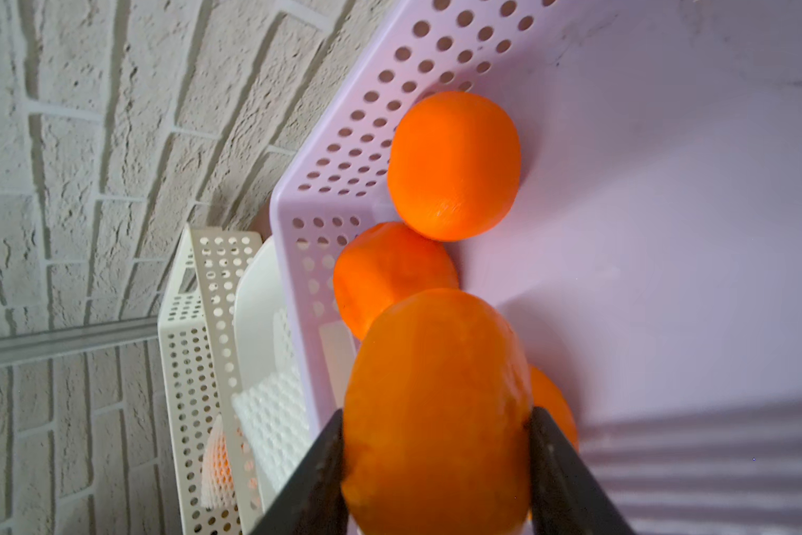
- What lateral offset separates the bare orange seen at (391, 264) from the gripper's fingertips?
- Left: 2.9 centimetres.
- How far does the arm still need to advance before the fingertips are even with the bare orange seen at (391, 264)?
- 9.9 centimetres.
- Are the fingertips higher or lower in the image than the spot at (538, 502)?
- Higher.
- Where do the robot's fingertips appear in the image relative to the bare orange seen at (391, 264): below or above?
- Below.
